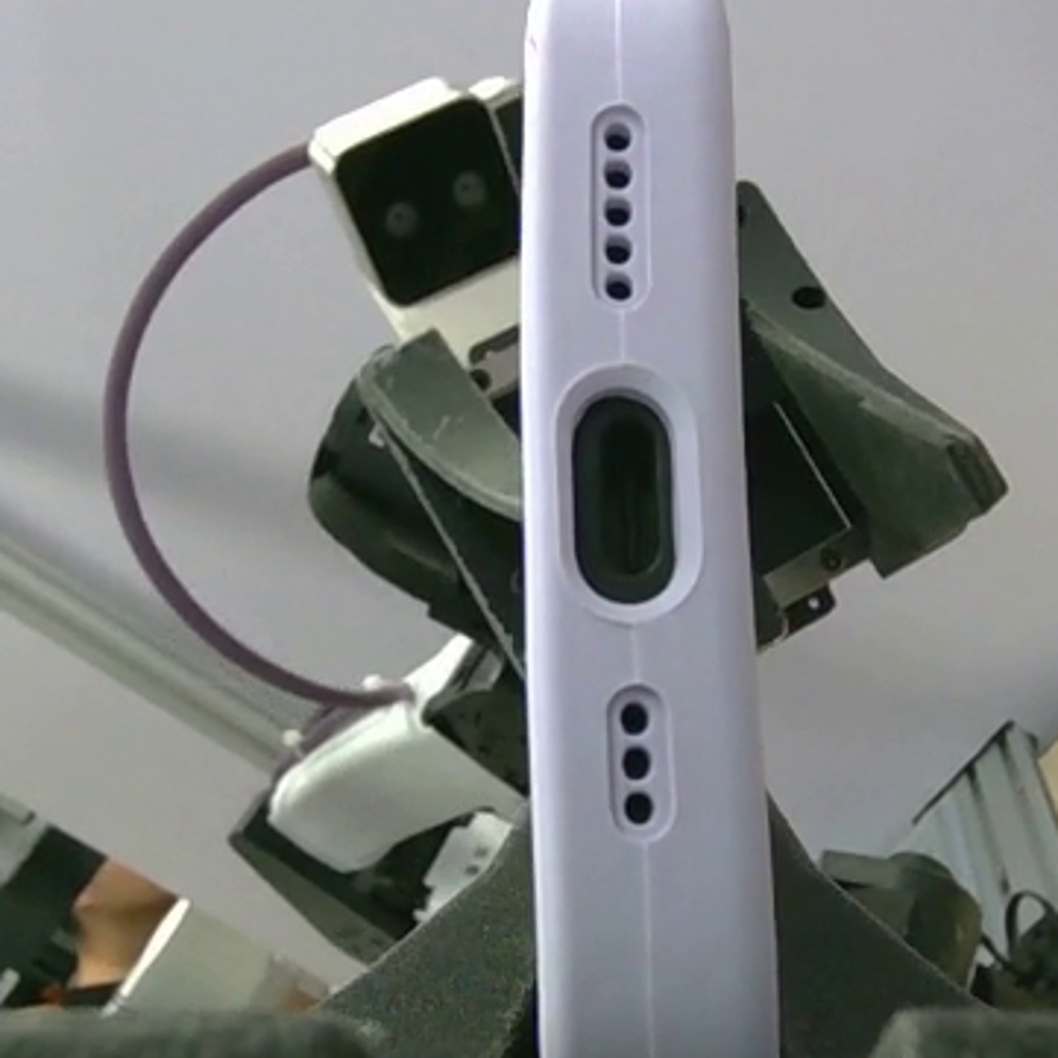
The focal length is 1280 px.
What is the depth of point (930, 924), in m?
0.524
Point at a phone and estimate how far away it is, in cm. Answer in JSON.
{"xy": [640, 616], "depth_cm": 7.3}
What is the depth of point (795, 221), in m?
0.700
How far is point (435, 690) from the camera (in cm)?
47.5
